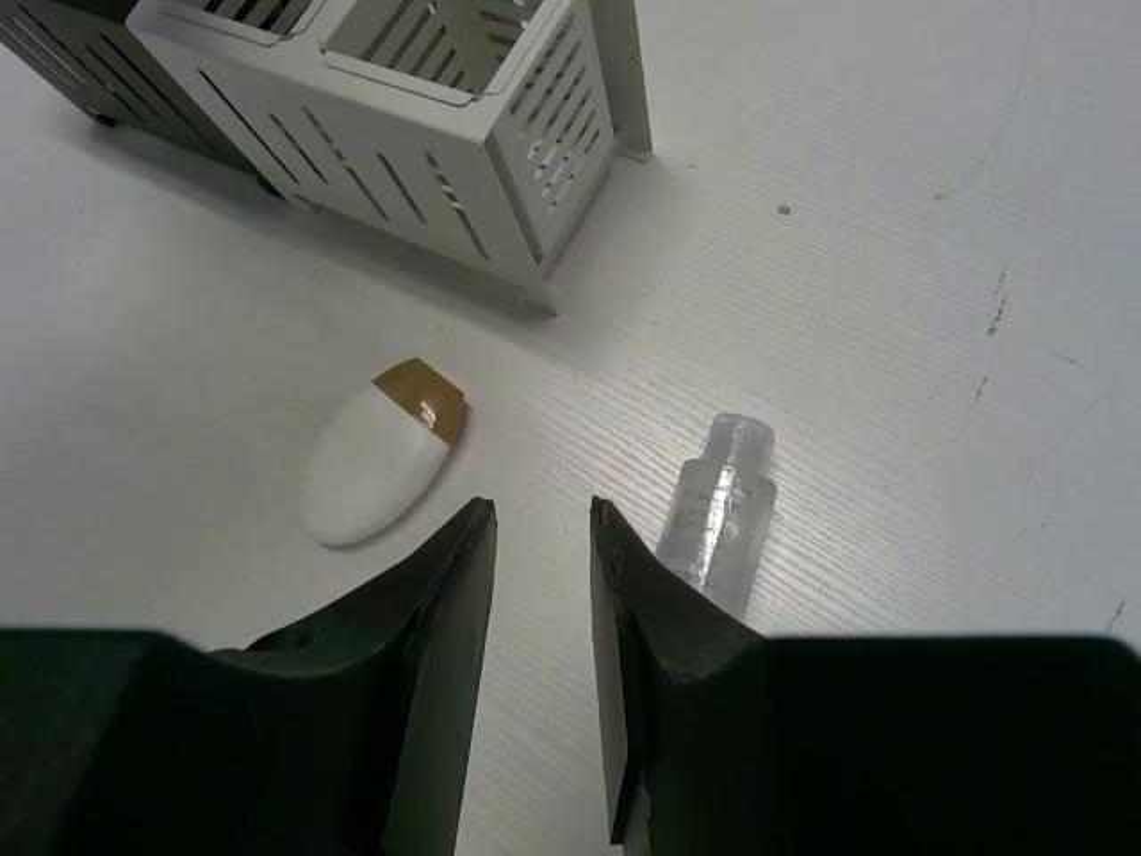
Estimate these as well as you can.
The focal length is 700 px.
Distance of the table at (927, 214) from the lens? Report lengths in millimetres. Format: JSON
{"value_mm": 337}

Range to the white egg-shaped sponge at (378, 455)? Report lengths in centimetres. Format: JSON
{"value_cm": 33.2}

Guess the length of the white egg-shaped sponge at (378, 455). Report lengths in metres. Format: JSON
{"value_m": 0.100}

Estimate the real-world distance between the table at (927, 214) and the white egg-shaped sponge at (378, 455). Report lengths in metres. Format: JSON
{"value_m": 0.290}

